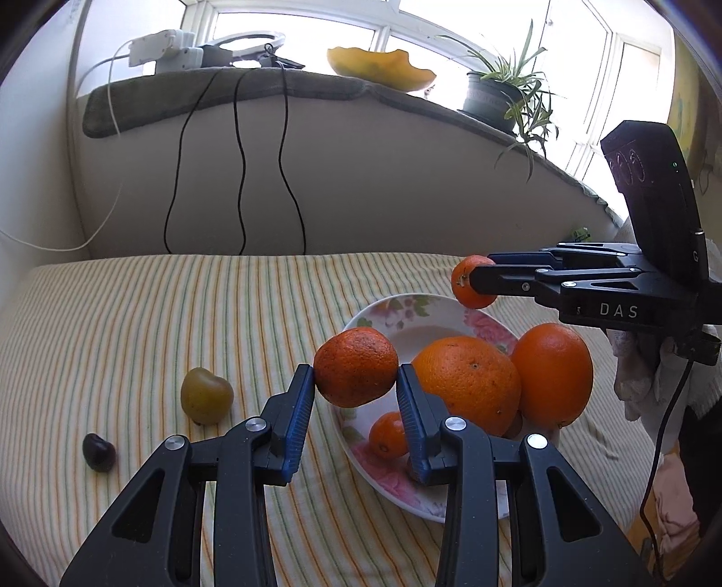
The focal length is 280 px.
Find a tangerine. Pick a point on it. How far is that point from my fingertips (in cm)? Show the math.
Where the fingertips would meet: at (354, 371), depth ≈ 13.1 cm
Tangerine: at (357, 367), depth ≈ 10.6 cm
Forward = object depth - fingertip depth = 10.6 - 13.1 = -2.5 cm
Right of the fingertips ≈ 0.1 cm
Down from the fingertips ≈ -0.8 cm
Straight-line distance = √(forward² + right² + down²) = √((-2.5)² + 0.1² + (-0.8)²) = 2.6 cm
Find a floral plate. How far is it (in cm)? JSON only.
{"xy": [409, 490], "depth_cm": 11.3}
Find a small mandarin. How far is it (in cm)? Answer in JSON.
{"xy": [389, 436], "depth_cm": 12.2}
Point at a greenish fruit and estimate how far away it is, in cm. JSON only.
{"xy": [206, 395], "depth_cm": 12.9}
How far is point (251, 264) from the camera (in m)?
0.251
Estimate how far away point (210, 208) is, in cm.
34.2
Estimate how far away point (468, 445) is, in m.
0.064
